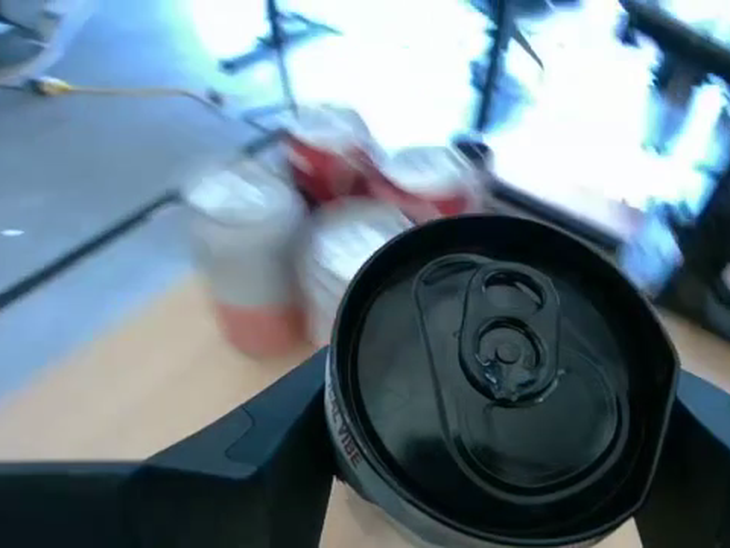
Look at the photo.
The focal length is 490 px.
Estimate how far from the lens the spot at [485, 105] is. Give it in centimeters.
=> That's 225 centimeters.
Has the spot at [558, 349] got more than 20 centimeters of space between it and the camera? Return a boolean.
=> False
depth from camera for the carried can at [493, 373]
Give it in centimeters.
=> 8 centimeters, roughly.
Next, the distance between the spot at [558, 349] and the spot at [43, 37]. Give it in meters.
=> roughly 3.49 meters
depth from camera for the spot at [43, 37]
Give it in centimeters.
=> 281 centimeters, roughly.
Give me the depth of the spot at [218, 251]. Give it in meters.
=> Maybe 0.27 meters.
